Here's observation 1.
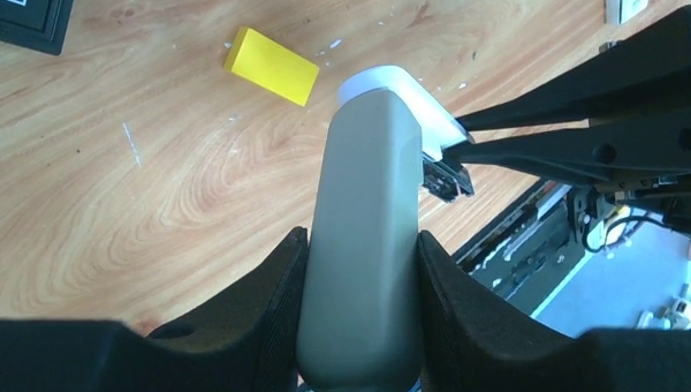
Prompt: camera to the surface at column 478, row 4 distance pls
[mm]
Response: 367

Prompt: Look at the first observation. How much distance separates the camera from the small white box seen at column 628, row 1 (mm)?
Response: 471

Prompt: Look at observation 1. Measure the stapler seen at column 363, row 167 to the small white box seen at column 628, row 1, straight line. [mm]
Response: 468

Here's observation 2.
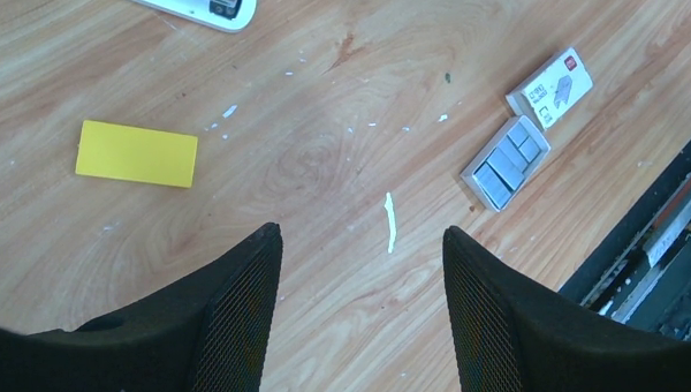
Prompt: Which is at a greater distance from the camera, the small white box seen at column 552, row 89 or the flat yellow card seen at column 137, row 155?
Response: small white box

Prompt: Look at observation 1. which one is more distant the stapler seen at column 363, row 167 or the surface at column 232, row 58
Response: surface at column 232, row 58

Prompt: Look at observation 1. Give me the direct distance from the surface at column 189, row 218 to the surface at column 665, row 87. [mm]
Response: 235

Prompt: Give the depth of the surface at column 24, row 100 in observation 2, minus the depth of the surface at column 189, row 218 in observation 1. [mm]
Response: -53

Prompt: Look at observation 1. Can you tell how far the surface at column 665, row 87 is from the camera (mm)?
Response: 180

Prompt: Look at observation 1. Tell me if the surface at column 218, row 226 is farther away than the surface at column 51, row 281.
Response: yes

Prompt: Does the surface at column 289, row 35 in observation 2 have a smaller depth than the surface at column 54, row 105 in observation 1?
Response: no

